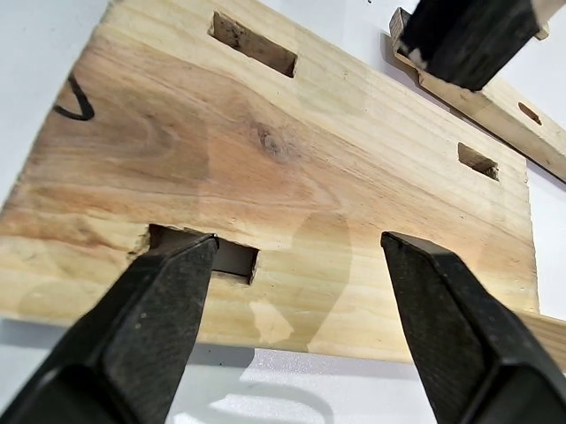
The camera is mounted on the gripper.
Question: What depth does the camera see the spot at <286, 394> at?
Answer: 12cm

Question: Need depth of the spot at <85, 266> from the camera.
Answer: 8cm

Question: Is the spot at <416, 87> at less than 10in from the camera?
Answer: yes

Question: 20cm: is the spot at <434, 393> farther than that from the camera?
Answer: no

